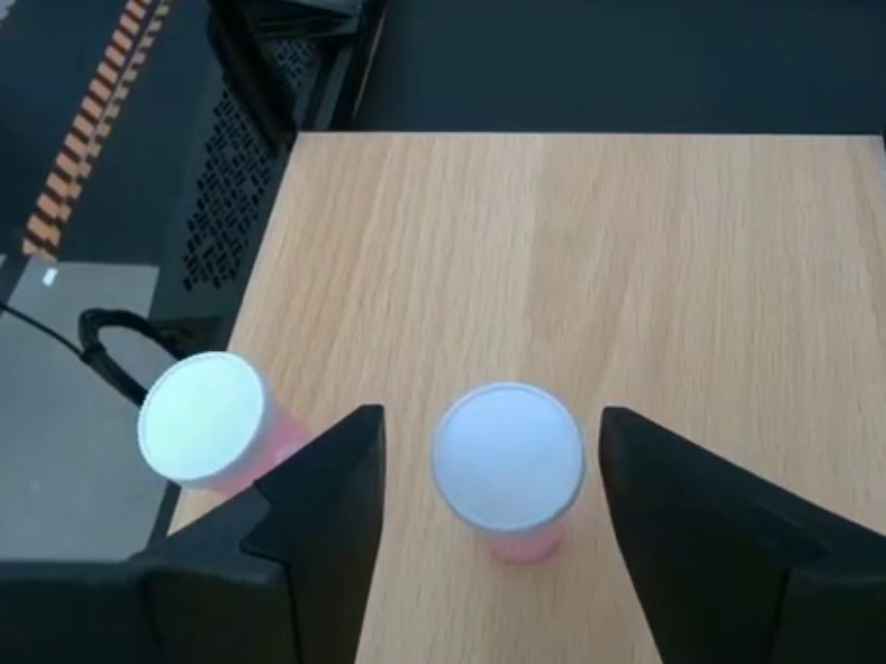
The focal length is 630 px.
Euclidean distance to the white cap at pixel (510, 470) from fingertips (centimetres) ... 0.8
